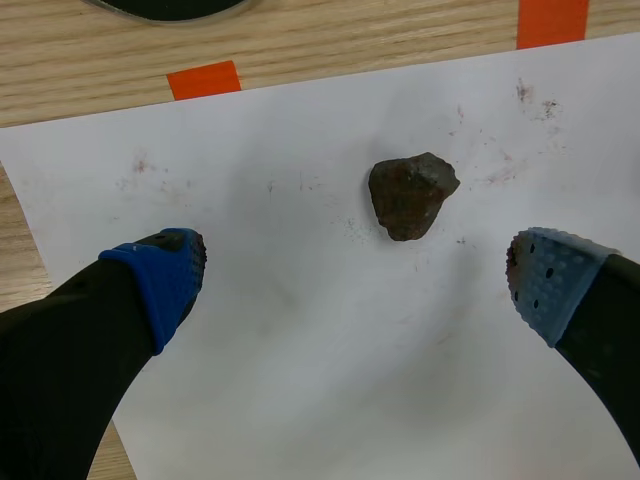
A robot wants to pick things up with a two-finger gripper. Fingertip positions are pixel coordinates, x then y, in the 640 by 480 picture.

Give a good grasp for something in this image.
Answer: [[351, 247], [468, 132]]

